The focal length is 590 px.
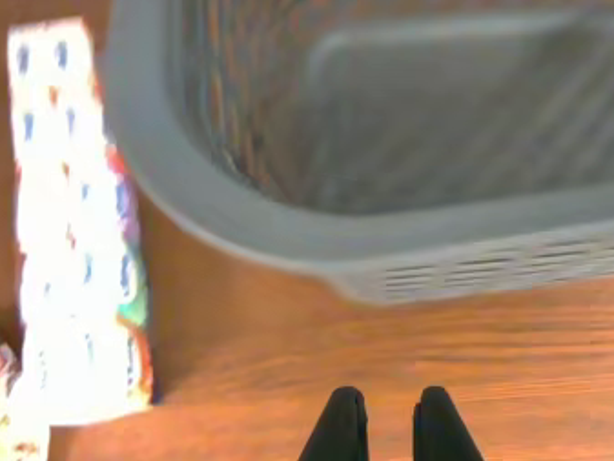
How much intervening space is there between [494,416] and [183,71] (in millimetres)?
320

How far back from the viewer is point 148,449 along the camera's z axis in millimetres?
417

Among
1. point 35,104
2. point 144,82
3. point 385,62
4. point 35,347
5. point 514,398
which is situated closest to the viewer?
point 144,82

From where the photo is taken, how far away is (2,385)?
0.402m

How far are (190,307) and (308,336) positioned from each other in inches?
3.45

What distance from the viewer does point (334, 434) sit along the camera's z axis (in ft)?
0.253

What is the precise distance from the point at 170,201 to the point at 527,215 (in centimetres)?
9.7

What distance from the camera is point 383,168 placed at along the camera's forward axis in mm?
437

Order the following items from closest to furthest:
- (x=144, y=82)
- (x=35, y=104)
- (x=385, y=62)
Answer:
(x=144, y=82) < (x=35, y=104) < (x=385, y=62)

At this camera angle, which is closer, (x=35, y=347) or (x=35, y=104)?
(x=35, y=347)

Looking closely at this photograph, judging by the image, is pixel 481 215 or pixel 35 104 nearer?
pixel 481 215

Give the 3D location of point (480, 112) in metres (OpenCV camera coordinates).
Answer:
(0.135, -0.092, 0.445)

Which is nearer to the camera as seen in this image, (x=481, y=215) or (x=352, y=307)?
(x=481, y=215)

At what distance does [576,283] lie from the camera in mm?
422

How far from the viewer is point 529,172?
424mm

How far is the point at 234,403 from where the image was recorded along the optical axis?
421 millimetres

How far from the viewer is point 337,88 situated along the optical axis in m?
0.462

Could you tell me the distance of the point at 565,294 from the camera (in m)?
0.420

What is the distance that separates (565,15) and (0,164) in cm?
46.5

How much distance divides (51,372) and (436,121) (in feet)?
0.990

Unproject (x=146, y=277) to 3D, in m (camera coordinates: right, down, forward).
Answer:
(-0.113, 0.034, 0.457)

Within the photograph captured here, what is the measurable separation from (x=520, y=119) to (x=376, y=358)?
0.698ft

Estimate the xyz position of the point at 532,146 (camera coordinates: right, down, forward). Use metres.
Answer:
(0.173, -0.064, 0.431)
